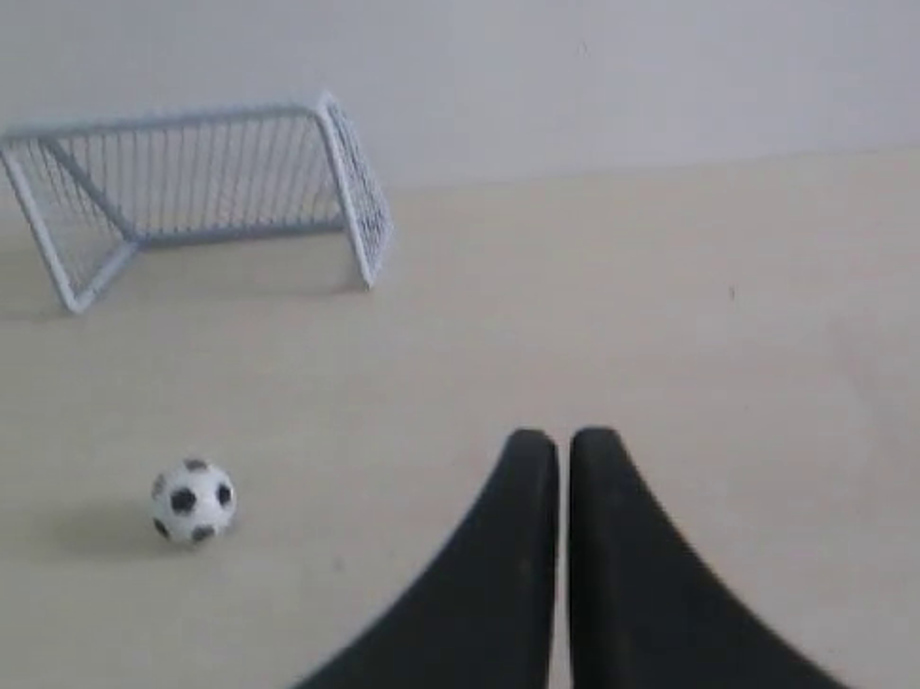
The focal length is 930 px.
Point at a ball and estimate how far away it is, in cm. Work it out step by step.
Position in the image: (190, 493)
Edges: (194, 459), (194, 544)
Apparent size = 544 − 459 = 85 px
Real size ≈ 3.7 cm
Depth = focal length × real size / apparent size = 930 × 3.7 / 85 = 40.5 cm
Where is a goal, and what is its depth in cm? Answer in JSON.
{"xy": [110, 190], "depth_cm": 66.7}
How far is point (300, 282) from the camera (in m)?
0.623
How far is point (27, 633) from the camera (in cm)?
40.2
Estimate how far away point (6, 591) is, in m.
0.422
